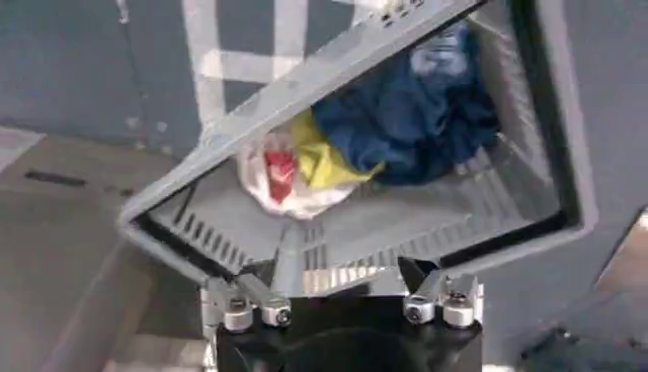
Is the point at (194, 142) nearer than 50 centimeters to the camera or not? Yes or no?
yes
